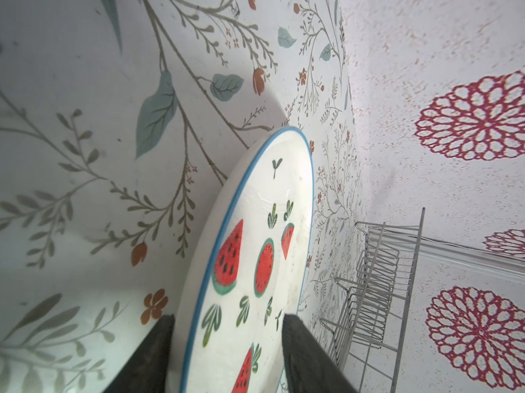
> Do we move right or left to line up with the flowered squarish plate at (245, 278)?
Right.
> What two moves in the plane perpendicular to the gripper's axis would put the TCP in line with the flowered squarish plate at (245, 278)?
Right by 1.3 cm and down by 3.5 cm.
